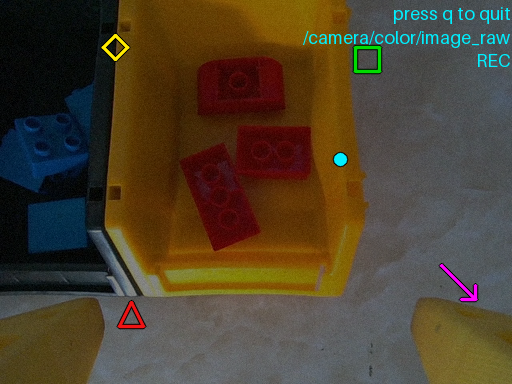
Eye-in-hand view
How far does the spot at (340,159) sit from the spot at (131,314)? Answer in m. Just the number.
0.177
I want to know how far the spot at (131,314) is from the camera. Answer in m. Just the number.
0.220
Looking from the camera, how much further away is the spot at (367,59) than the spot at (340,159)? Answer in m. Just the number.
0.088
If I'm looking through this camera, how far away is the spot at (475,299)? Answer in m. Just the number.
0.208
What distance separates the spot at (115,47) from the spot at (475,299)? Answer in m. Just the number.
0.268
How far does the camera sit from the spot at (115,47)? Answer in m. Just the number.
0.163
